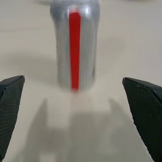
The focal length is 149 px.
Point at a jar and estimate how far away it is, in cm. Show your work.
Position in the image: (75, 53)
Edges: (56, 37), (96, 37)
Size in the image = 96 - 56 = 40 px
Real size ≈ 4.2 cm
Distance from the camera = focal length × real size / size in the image = 149 × 4.2 / 40 = 15.6 cm
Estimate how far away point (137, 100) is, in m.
0.084
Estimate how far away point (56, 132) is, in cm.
14.2
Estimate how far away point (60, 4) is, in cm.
13.3
